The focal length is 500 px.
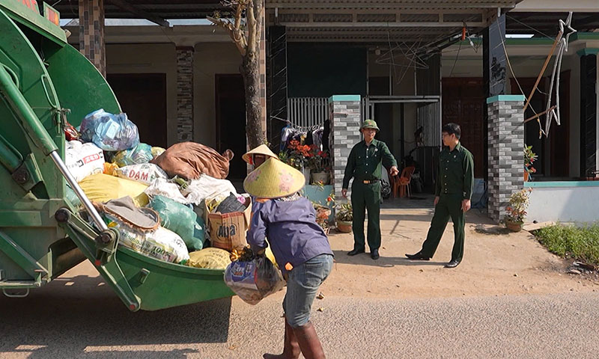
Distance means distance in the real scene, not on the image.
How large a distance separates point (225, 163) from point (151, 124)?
7796 millimetres

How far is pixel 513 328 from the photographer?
4.23 metres

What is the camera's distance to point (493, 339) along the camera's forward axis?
4004 millimetres

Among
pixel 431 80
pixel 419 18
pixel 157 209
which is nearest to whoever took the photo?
pixel 157 209

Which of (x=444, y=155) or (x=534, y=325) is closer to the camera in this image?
(x=534, y=325)

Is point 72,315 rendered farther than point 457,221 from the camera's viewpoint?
No

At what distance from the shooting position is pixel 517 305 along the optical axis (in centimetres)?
482

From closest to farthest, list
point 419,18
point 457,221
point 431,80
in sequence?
point 457,221, point 419,18, point 431,80

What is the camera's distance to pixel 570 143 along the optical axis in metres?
12.8

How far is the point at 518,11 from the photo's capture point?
9.23 meters

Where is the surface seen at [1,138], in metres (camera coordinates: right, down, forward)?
(-2.05, -0.28, 3.46)

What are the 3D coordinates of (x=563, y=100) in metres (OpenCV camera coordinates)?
(6.76, -2.02, 12.90)

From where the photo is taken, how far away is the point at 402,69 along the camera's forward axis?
1241 centimetres

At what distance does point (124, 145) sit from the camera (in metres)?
5.14

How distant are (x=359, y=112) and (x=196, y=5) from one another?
4.26m

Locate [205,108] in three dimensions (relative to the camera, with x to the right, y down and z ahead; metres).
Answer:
(-2.27, -1.73, 12.18)

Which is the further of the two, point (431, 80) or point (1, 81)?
point (431, 80)

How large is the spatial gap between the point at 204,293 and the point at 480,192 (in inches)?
279

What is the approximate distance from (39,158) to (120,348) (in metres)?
1.51

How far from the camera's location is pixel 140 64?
1196cm

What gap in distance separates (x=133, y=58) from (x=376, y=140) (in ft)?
24.9

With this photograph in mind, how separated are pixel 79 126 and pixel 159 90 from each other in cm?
755

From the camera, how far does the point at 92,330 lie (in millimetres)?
4098
